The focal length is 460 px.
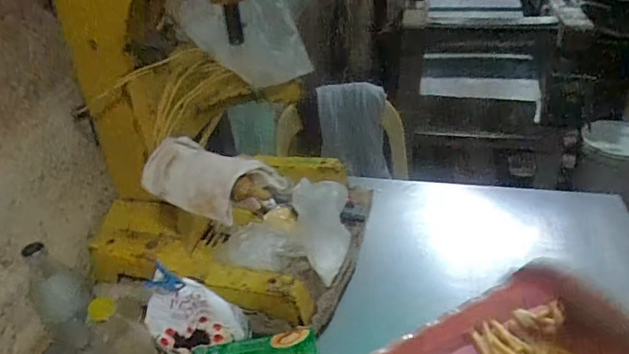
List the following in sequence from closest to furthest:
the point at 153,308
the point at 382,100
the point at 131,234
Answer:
1. the point at 153,308
2. the point at 131,234
3. the point at 382,100

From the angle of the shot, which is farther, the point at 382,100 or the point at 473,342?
the point at 382,100

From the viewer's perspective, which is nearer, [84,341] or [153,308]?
[153,308]

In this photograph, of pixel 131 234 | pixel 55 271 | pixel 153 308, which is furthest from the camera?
pixel 131 234

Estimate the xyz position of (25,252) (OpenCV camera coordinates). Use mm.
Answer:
(-372, 97, 600)

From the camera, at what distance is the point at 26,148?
0.644m

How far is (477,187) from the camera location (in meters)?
0.945

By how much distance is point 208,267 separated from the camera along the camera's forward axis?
682 mm

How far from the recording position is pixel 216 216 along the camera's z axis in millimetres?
558

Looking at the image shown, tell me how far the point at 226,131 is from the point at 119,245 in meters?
0.504

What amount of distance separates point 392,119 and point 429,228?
564 mm

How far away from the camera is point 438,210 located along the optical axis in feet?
3.103

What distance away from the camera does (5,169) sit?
0.598 metres

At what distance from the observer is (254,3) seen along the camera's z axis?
0.667 m

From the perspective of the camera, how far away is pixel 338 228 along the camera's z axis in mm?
789

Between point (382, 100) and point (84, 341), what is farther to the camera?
point (382, 100)

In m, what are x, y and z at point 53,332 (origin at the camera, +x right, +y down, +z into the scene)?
(-0.366, 0.218, 0.652)

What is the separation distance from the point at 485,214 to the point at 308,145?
0.694m

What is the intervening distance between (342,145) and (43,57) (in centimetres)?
101.7

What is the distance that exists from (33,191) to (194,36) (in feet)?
1.091

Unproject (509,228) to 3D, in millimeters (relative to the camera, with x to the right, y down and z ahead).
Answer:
(410, 109, 976)

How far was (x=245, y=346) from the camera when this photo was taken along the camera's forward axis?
1.956ft

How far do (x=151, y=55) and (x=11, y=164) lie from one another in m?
0.231
